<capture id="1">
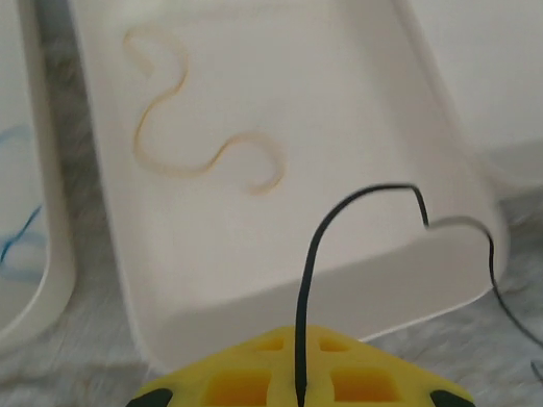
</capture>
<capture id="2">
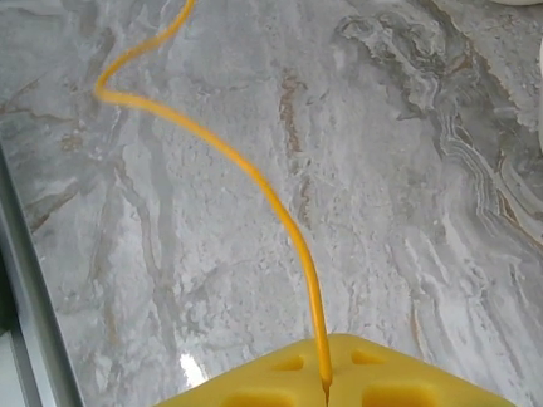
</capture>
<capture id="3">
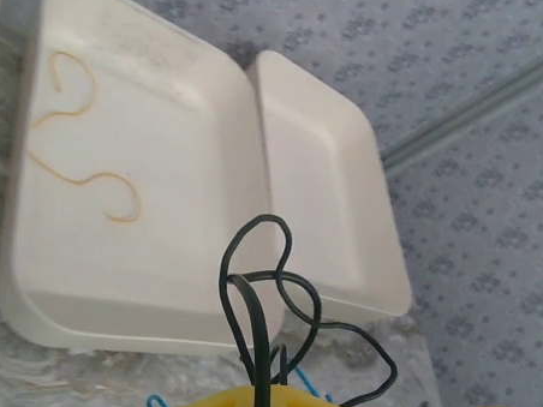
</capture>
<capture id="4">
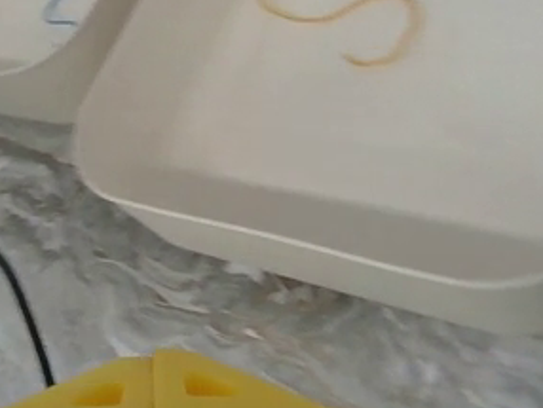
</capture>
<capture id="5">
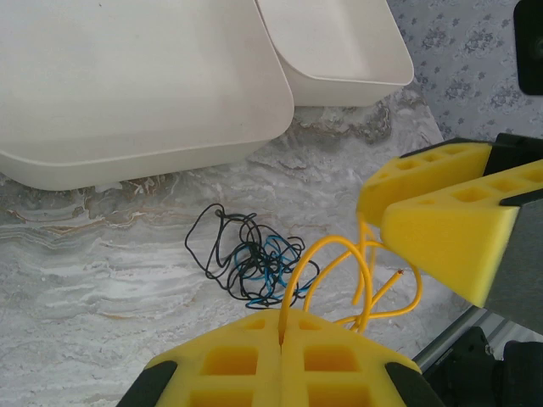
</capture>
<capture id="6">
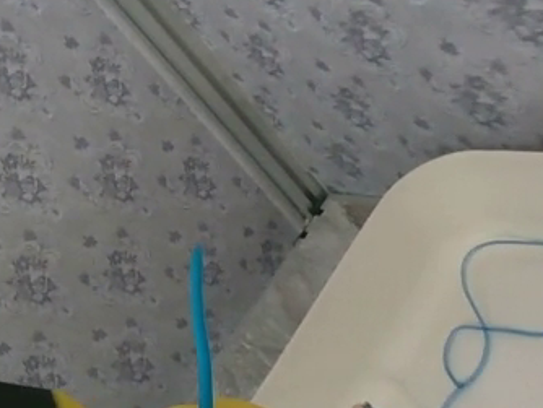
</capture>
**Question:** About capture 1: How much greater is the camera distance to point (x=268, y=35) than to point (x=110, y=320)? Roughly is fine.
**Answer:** About 0.10 m.

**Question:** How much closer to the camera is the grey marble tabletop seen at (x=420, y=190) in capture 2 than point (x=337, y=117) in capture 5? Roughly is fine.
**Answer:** 0.20 m.

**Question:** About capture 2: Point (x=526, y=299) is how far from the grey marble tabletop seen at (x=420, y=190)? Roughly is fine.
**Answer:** About 0.08 m.

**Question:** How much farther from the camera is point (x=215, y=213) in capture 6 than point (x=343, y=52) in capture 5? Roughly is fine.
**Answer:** 0.10 m.

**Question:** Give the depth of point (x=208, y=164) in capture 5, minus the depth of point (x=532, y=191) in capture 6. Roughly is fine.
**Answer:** -0.09 m.

